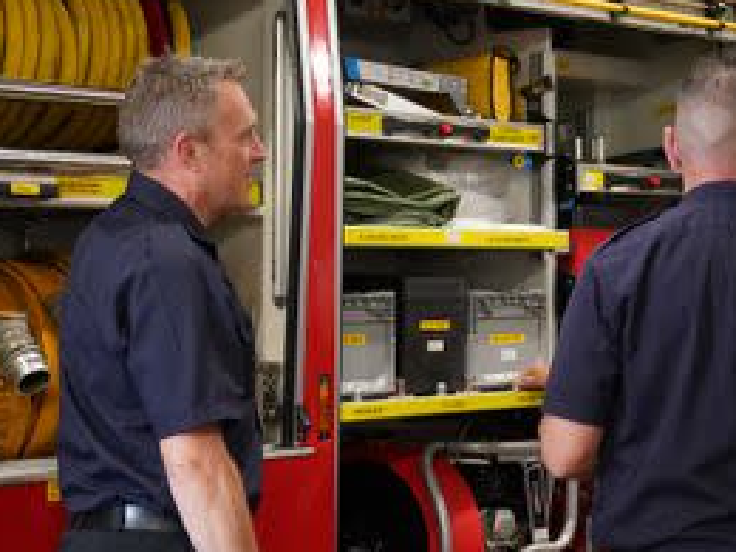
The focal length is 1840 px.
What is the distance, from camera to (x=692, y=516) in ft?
10.4

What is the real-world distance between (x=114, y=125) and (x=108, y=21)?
0.86 feet

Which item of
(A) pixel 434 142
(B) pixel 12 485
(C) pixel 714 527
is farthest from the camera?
(A) pixel 434 142

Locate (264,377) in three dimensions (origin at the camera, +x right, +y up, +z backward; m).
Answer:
(-0.25, -0.25, -4.55)

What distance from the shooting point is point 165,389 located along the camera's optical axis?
11.2 feet

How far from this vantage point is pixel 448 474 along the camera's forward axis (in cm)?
522

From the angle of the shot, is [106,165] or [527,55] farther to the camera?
[527,55]

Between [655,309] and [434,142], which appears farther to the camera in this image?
[434,142]

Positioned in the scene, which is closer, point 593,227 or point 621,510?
point 621,510

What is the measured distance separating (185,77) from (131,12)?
3.13ft

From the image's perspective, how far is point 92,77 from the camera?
4518 mm

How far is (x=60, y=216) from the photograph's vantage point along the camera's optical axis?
4918 mm

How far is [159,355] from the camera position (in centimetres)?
343

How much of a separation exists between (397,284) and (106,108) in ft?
3.38

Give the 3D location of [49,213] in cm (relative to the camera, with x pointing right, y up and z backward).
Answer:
(-82, 16, -486)

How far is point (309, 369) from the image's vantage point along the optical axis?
4.50 metres

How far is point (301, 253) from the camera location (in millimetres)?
4485

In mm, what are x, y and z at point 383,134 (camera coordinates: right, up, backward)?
(41, 371, -4845)

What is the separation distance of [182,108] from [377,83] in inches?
58.5

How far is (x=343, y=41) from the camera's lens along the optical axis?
5.68 meters

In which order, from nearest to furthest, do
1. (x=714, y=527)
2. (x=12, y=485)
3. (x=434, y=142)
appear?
(x=714, y=527)
(x=12, y=485)
(x=434, y=142)

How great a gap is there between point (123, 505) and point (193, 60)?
89 cm

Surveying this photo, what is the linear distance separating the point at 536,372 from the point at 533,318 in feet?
0.52
